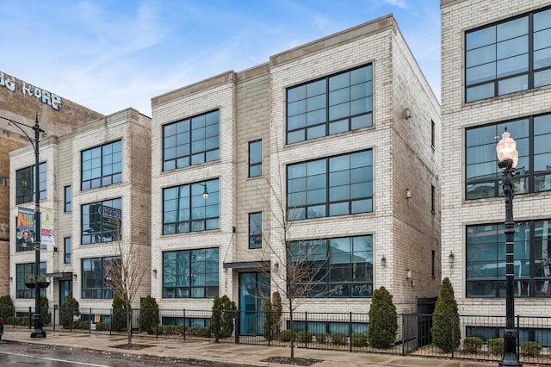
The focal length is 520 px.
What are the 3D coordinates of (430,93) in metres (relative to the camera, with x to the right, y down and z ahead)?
(7.55, -4.39, 25.50)

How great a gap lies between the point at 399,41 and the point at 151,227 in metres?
15.0

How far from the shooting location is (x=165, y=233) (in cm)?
2627

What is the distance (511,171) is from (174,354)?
1194cm

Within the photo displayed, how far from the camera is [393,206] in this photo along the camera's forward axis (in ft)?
62.7

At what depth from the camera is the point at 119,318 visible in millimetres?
25984

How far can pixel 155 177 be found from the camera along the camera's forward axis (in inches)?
1060

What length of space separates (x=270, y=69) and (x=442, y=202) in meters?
9.56

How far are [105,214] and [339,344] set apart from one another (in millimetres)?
15349

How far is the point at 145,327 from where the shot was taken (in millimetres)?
25078

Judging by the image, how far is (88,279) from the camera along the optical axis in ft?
96.9

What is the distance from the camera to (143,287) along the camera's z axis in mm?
27906

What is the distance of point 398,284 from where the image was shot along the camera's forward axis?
19.0 m

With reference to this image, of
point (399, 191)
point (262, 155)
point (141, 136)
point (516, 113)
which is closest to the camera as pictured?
point (516, 113)

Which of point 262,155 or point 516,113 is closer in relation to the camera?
point 516,113

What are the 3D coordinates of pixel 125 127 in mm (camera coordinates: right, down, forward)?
(-8155, -3014, 28344)

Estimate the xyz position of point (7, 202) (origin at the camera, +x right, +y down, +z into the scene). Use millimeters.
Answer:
(-18473, 1275, 35969)

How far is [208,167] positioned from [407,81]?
985 centimetres

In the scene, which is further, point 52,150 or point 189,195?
point 52,150

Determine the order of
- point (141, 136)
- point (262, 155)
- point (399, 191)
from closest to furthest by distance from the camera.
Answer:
1. point (399, 191)
2. point (262, 155)
3. point (141, 136)

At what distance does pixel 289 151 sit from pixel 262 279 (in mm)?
5827

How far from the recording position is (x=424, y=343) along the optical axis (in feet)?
65.0
